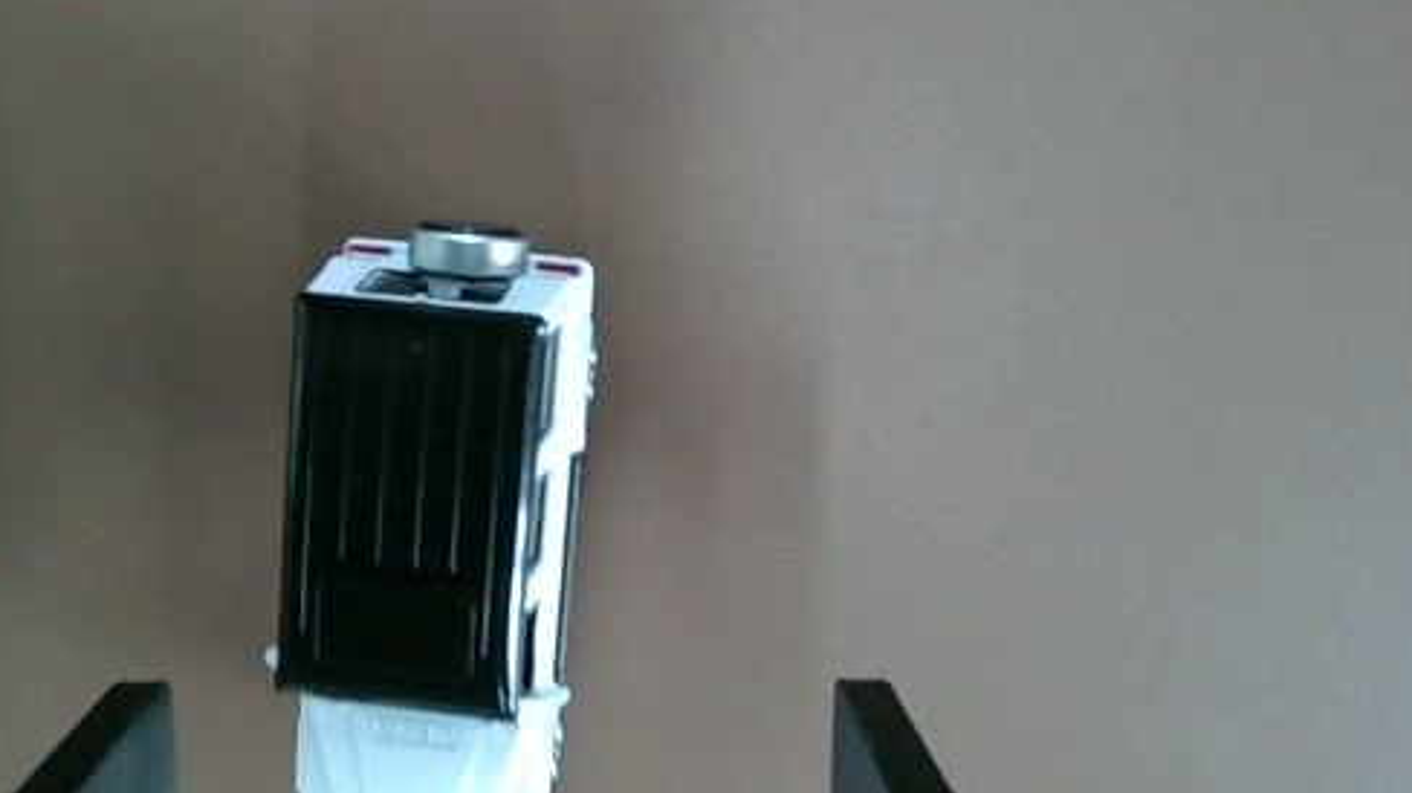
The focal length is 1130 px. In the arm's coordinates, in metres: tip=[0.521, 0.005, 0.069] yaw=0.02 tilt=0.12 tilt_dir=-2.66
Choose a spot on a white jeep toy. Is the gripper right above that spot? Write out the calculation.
White jeep toy: pixel (418, 733)
Going straight down, the gripper lands at: (523, 648)
Gap right in the image ≈ -0.020 m
Gap up in the image ≈ -0.021 m
Image right, in the arm's axes = (cos(yaw), sin(yaw)) = (cos(0.02), sin(0.02)) = (1.000, 0.020)
Image up, in the arm's axes = (-sin(yaw), cos(yaw)) = (-0.020, 1.000)
Move = gap right · image right + gap up · image up = -0.020 · (1.000, 0.020) + (-0.021) · (-0.020, 1.000) = (-0.020, -0.021) m
Target = tip + move = (0.521, 0.005) + (-0.020, -0.021) = (0.501, -0.016) m
Distance to move = √((-0.020)² + (-0.021)²) = 0.029 m
Lined up (within 0.02 m)? 0.029 ≥ 0.02, so no
